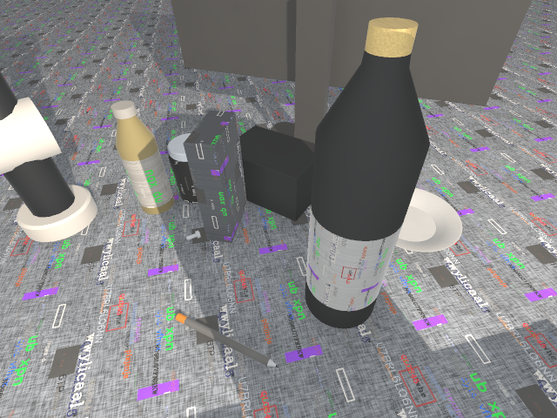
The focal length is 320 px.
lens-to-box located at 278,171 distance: 469mm
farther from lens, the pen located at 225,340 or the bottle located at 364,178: the pen
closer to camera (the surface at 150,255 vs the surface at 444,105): the surface at 150,255
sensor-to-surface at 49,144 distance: 424mm
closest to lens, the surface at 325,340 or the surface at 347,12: the surface at 325,340
